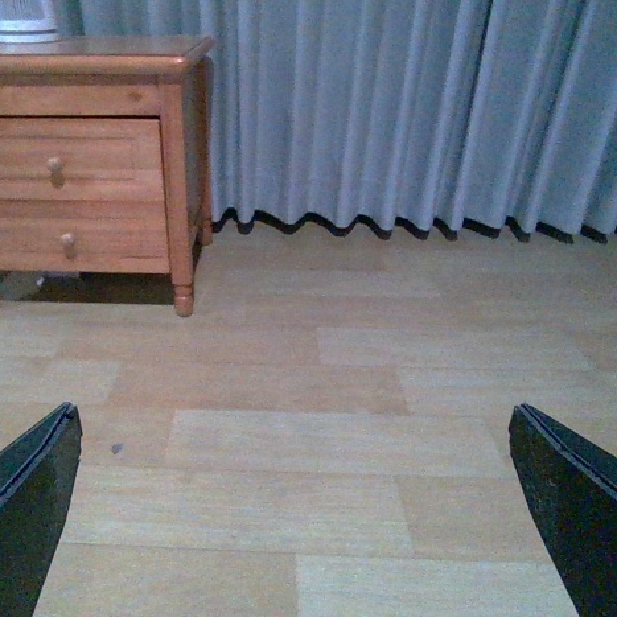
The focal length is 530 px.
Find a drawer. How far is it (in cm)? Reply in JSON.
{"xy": [8, 157], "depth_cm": 90.6}
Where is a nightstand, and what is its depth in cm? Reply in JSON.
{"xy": [68, 142], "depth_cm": 88.9}
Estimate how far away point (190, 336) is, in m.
1.060
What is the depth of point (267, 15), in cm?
108.5
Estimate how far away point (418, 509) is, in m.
0.702
